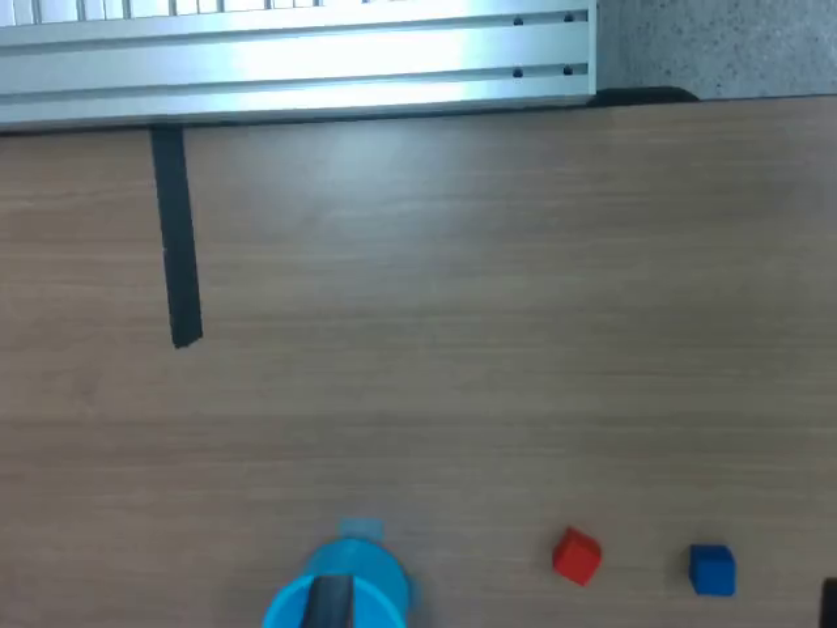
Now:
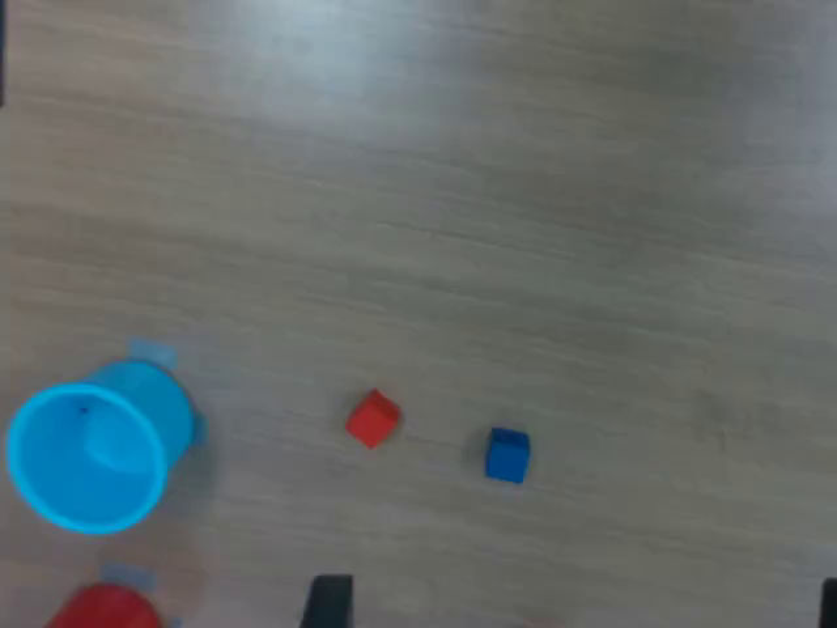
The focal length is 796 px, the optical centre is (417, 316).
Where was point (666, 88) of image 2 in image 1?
[788, 209]
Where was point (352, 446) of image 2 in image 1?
[558, 585]
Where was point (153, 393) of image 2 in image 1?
[375, 567]
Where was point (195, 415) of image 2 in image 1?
[406, 579]
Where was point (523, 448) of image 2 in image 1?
[727, 561]
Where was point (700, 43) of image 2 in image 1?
[811, 166]
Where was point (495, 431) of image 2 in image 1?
[693, 548]
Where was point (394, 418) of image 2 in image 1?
[598, 553]
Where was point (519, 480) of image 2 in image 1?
[731, 592]
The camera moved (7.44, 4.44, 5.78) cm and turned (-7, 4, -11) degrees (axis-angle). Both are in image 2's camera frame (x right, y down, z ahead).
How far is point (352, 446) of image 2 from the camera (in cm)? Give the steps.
Match in image 1: (558, 585)
Lens distortion: small
Without the rotation = (558, 585) rotated by (7, -4, 11) degrees = (455, 495)
Parallax in x = 455 - 352 = 103 px
Pixels from centre = 455 - 417 = 38 px
Depth = (focal length · move right - pixels from centre · move ahead) / parallax = (796 · 7.44 - 38 · 5.78) / 103 = (5922.24 - 219.64) / 103 = 5702.6 / 103 = 55.4 cm
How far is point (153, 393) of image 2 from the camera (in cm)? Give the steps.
Match in image 1: (375, 567)
Lens distortion: small
Without the rotation = (375, 567) rotated by (7, -4, 11) degrees = (284, 448)
Parallax in x = 284 - 153 = 131 px
Pixels from centre = 284 - 417 = -133 px
Depth = (focal length · move right - pixels from centre · move ahead) / parallax = (796 · 7.44 - (-133) · 5.78) / 131 = (5922.24 - (-768.74)) / 131 = 6690.98 / 131 = 51.1 cm
